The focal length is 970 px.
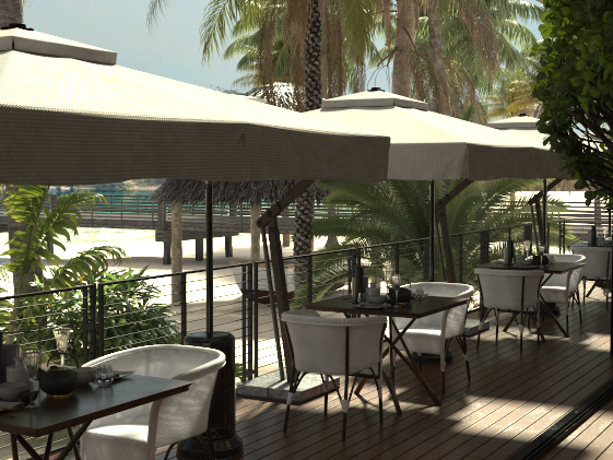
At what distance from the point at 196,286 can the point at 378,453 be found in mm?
27329

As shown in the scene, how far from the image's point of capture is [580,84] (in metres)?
1.63

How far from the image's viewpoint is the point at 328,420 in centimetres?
671

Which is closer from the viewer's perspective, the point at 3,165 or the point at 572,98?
the point at 572,98

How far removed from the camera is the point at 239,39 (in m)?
60.5

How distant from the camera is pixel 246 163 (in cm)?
359

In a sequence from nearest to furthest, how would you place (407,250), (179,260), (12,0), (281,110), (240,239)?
(281,110) → (12,0) → (407,250) → (179,260) → (240,239)

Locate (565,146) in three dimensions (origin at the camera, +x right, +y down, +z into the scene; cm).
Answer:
(48, -15, 177)

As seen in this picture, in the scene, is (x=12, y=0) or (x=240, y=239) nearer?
(x=12, y=0)

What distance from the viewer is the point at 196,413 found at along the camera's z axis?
477cm

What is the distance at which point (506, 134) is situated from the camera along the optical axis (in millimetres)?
7086

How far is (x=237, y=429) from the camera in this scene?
648cm

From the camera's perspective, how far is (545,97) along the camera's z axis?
180 centimetres

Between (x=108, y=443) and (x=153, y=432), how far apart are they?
0.28m

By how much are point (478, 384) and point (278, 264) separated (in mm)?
1893

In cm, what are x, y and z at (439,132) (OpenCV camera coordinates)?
(80, -59, 578)

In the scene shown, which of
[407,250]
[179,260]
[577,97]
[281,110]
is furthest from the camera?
[179,260]

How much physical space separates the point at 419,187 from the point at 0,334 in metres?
12.4

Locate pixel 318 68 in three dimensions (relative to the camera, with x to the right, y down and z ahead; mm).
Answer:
(213, -2823, 16842)

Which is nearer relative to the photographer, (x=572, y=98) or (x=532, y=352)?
(x=572, y=98)

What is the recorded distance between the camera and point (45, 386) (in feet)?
13.6

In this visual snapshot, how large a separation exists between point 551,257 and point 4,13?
8.09 meters

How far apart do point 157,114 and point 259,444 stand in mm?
3391
